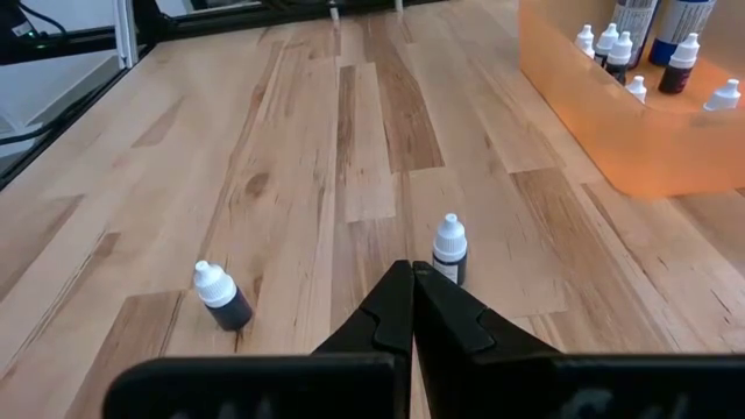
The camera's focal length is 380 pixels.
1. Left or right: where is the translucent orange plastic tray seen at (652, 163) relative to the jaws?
right
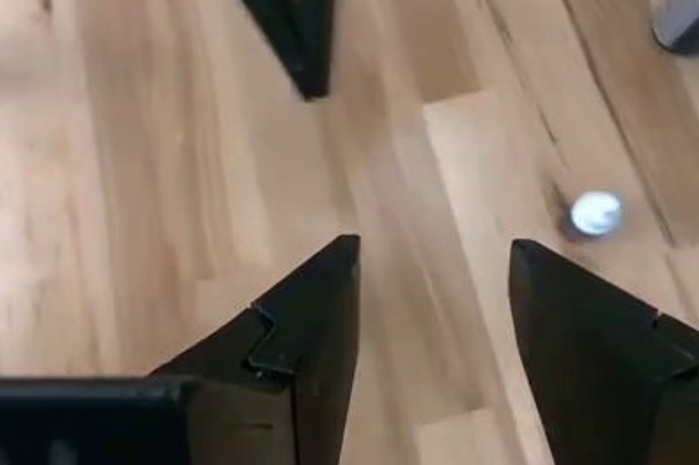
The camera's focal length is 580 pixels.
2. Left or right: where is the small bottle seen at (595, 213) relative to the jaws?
right
